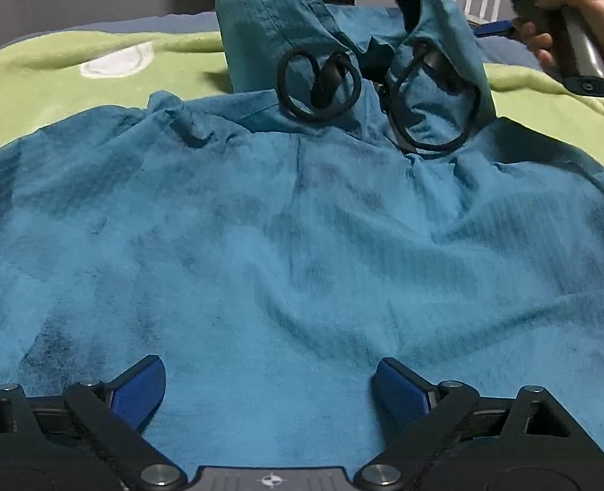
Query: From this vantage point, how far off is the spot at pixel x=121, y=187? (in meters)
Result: 0.197 m or so.
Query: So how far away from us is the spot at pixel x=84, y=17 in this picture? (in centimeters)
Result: The camera is 160.9 cm from the spot at pixel x=84, y=17.
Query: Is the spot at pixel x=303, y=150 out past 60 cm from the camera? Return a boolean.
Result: false
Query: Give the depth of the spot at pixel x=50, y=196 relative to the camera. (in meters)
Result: It's 0.173 m away.
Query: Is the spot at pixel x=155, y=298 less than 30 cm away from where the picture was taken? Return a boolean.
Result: true
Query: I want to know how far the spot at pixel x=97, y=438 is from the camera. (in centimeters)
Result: Somewhere near 6.2 cm.
